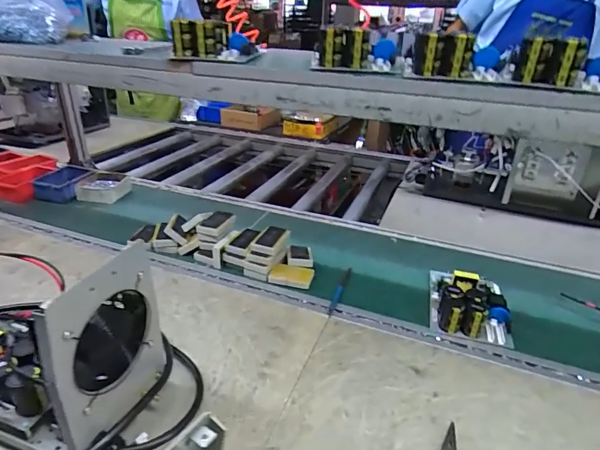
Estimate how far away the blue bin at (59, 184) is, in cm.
112.1
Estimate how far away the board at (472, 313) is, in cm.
73.6
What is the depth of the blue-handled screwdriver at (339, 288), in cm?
77.7
